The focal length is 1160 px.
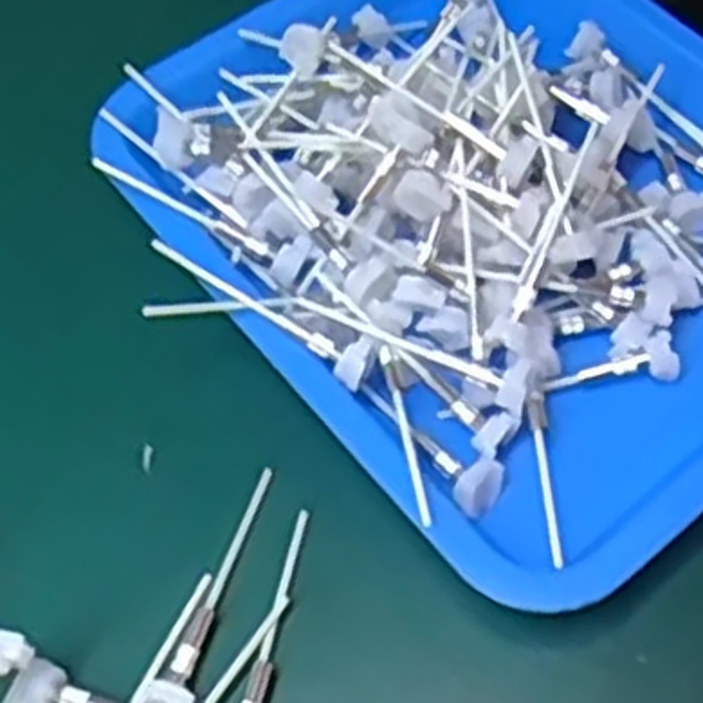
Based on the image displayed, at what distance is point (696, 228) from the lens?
0.445m

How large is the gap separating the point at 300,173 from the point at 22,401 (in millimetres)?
131

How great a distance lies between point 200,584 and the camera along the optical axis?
15.55 inches

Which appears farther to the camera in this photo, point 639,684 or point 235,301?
point 235,301

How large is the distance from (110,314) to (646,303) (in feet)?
0.671

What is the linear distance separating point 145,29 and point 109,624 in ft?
0.888

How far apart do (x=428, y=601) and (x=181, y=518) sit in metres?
0.091

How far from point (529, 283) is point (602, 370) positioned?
43mm

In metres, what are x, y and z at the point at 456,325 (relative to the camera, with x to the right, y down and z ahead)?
(0.038, -0.009, 0.412)

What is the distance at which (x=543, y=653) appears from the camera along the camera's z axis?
0.366 m

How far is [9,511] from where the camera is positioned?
424mm

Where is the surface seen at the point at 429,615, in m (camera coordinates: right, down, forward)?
(0.026, 0.084, 0.381)

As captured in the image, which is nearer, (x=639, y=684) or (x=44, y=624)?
(x=639, y=684)

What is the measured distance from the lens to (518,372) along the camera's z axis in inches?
15.17

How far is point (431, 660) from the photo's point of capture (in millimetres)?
374

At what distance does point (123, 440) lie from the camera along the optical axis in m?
0.434

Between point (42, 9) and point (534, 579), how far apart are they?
352mm

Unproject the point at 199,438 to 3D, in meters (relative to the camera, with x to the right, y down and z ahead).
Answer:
(-0.053, 0.030, 0.426)

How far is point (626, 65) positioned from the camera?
48.2 centimetres

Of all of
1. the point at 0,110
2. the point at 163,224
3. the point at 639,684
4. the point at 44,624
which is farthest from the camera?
the point at 0,110

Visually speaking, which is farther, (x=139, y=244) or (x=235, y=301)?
(x=139, y=244)

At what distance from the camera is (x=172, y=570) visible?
1.319 feet

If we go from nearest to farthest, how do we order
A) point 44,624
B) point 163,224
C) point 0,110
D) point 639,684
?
point 639,684, point 44,624, point 163,224, point 0,110
